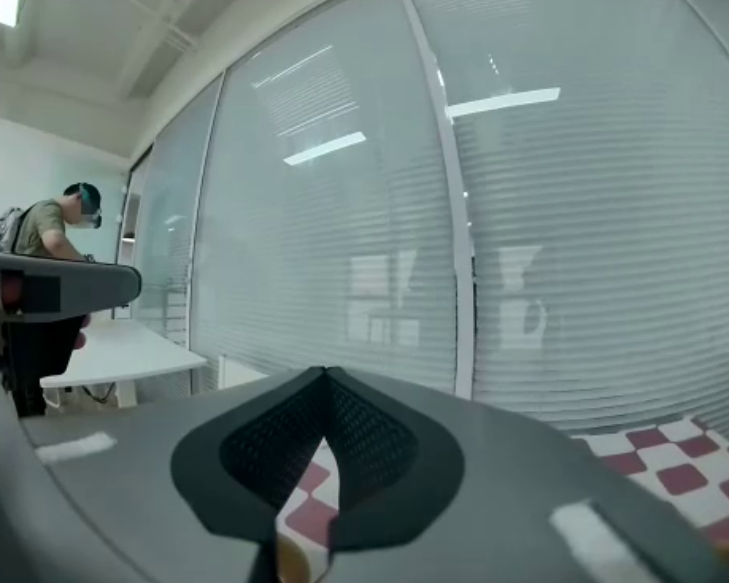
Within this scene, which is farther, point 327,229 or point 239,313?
point 239,313

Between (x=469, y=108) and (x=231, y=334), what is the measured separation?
0.99m

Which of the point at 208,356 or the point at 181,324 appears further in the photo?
the point at 181,324

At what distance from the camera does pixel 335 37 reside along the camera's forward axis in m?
0.58

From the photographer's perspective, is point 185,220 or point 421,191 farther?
point 185,220

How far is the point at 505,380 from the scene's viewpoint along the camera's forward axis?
46.0 centimetres

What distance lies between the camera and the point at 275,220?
69.4 centimetres

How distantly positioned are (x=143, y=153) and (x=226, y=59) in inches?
55.95

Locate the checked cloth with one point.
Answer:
(691, 464)

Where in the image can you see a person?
(57, 224)

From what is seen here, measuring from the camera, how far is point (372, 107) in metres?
0.55

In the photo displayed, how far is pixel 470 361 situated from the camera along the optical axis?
0.47 metres

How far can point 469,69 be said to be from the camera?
1.438ft

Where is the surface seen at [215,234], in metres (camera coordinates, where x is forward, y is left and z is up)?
(0.831, 0.597, 0.218)

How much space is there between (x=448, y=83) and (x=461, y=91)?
45 millimetres

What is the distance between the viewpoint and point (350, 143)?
1.911ft

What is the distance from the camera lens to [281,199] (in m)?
0.68

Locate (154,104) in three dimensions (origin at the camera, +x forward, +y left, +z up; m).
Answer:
(1.421, 2.105, 1.852)

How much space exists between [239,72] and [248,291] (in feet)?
3.77
